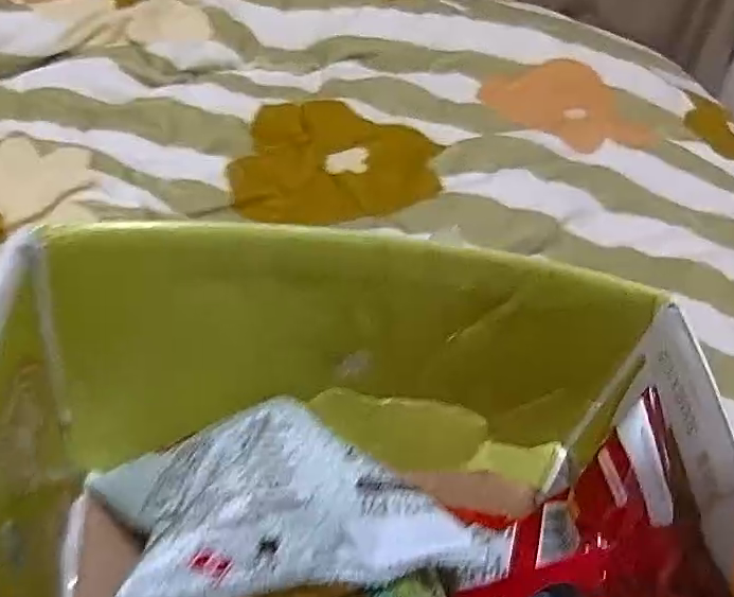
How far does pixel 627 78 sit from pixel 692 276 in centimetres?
41.0

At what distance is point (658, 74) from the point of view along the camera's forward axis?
111.2cm

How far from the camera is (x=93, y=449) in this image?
0.236m

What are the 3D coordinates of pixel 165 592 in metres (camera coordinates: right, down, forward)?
(-0.059, 0.087, 0.173)

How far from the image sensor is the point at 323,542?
0.186m

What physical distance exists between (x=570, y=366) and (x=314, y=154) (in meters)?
0.547

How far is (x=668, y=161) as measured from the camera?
3.034 ft

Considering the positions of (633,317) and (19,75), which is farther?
(19,75)

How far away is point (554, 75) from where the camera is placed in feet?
3.175

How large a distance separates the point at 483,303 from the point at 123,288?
12.7 centimetres

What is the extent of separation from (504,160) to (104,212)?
48.5cm

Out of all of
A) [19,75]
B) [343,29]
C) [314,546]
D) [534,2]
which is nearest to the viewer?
[314,546]

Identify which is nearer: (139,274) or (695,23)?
(139,274)

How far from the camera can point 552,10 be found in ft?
3.980

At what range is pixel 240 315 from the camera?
8.72 inches

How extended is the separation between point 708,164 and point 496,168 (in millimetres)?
434

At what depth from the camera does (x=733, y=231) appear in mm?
883

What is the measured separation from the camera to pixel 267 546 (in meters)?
0.180

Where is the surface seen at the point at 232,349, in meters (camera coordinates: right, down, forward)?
(-0.048, 0.018, 0.230)

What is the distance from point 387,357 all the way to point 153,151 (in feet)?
1.845

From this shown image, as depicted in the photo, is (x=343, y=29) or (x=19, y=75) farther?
(x=343, y=29)

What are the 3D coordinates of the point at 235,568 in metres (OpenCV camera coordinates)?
(-0.037, 0.079, 0.176)

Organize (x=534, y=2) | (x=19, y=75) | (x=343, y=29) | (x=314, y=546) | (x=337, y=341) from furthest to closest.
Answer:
(x=534, y=2) → (x=343, y=29) → (x=19, y=75) → (x=337, y=341) → (x=314, y=546)
